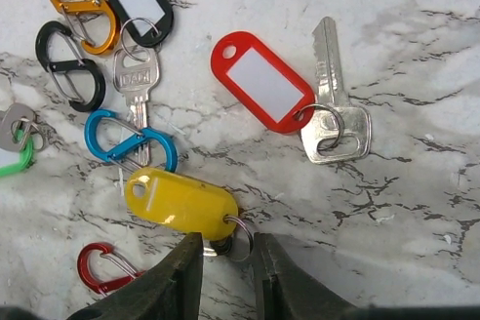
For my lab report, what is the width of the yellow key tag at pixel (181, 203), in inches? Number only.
0.8
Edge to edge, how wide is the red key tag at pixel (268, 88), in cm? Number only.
2.2
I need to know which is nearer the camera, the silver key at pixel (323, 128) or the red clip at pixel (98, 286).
silver key
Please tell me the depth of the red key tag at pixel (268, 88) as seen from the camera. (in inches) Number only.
5.7
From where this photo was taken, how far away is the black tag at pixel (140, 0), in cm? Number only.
16.4
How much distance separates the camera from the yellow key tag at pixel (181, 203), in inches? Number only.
5.9
